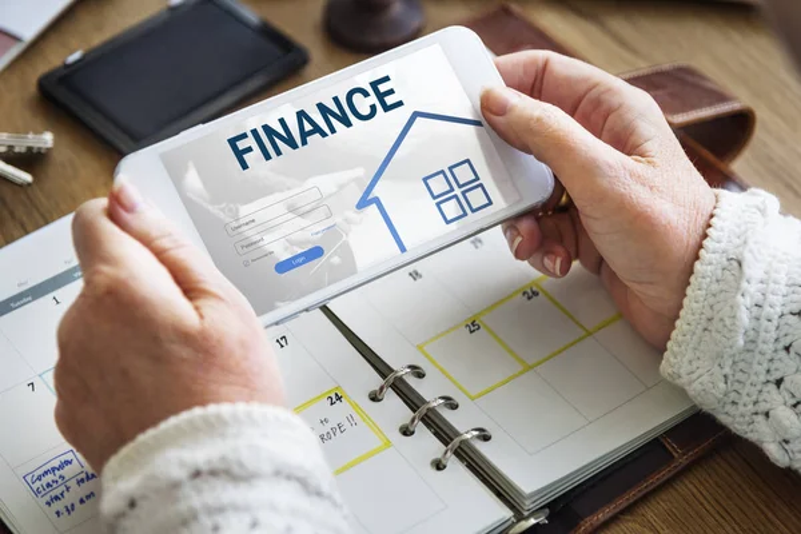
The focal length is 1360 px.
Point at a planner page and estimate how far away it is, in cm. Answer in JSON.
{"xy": [519, 359], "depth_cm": 60.3}
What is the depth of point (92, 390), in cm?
51.1
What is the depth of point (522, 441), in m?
0.575
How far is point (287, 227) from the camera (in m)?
0.583
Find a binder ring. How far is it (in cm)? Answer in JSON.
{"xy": [423, 410], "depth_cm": 57.5}
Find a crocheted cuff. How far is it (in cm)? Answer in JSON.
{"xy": [223, 475], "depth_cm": 48.4}
